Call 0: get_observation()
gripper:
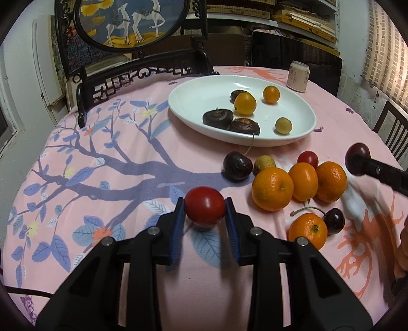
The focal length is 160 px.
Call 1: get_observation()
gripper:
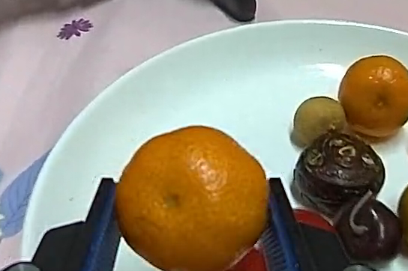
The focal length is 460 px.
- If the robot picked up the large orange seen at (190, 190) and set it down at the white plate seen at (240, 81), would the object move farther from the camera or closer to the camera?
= farther
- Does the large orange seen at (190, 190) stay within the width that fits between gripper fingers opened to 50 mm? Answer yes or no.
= yes
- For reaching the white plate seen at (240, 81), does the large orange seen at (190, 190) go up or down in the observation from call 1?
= up
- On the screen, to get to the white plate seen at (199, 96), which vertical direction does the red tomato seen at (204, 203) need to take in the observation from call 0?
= up
